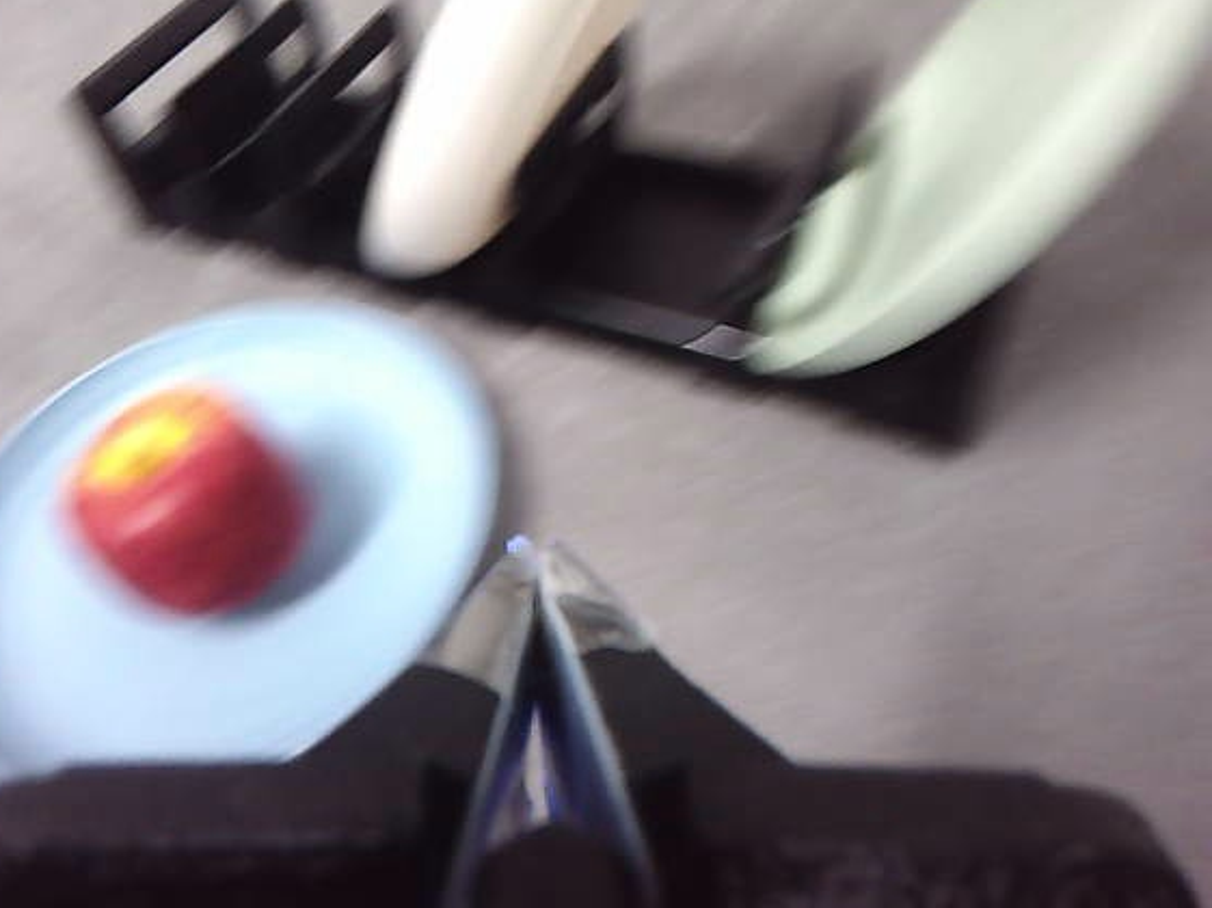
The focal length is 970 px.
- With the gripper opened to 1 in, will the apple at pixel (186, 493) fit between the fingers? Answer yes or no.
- No.
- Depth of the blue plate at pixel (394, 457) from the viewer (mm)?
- About 366 mm.
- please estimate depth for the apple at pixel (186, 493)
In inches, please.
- About 11.2 in.
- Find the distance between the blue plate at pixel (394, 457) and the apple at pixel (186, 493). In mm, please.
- About 95 mm.
